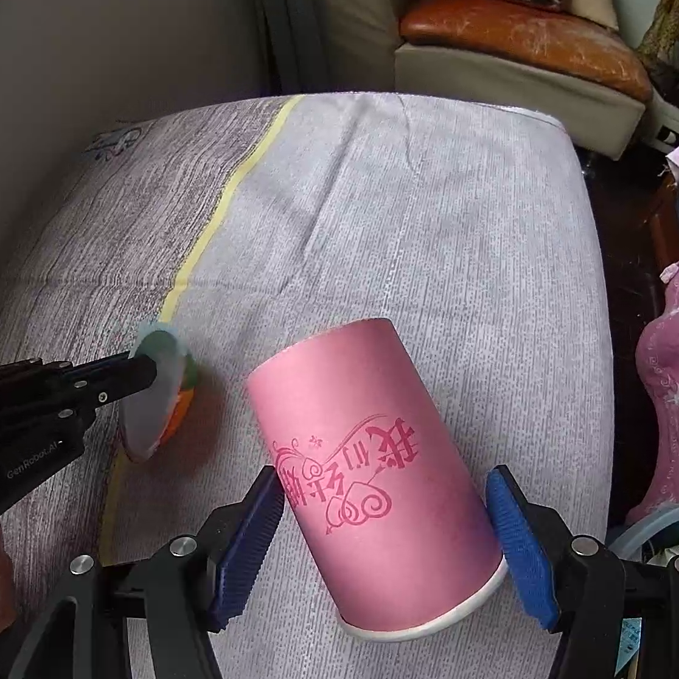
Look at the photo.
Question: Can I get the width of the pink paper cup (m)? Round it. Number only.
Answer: 0.05

